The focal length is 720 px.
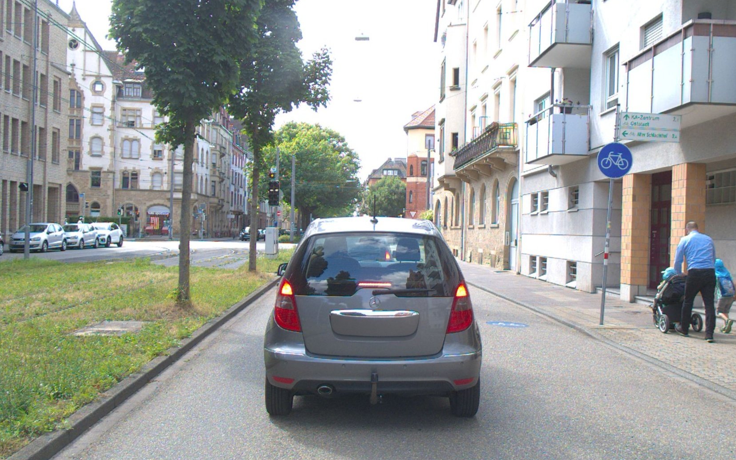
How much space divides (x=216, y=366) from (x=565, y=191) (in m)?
15.6

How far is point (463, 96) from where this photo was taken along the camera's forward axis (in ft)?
134

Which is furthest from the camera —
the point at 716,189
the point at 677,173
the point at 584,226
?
the point at 584,226

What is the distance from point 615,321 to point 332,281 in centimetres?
841

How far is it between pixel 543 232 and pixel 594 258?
493cm

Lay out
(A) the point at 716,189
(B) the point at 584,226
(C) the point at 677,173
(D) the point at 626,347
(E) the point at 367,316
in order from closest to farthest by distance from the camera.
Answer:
1. (E) the point at 367,316
2. (D) the point at 626,347
3. (C) the point at 677,173
4. (A) the point at 716,189
5. (B) the point at 584,226

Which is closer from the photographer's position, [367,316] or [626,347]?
[367,316]

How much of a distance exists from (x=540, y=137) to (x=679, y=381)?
13271mm

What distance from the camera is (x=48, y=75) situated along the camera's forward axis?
46902mm

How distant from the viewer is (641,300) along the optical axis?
16.1m

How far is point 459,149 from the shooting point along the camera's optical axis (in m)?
40.7

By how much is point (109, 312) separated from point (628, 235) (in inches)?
449

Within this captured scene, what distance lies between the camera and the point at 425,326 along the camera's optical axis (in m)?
5.51

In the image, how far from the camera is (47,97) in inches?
1846

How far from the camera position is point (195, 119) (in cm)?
1211

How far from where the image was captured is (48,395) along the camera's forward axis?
19.4 feet

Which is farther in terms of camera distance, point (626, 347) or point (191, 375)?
point (626, 347)

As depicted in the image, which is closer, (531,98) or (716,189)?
(716,189)

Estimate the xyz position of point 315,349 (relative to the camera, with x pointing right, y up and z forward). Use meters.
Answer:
(-0.41, -0.87, 5.53)

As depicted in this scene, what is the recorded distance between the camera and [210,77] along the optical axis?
1218 cm

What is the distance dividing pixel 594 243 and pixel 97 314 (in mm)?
12758

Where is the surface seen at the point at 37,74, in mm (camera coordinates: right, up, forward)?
(-20841, 9321, 45594)

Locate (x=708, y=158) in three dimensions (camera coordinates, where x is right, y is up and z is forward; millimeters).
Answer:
(6254, 1254, 13134)
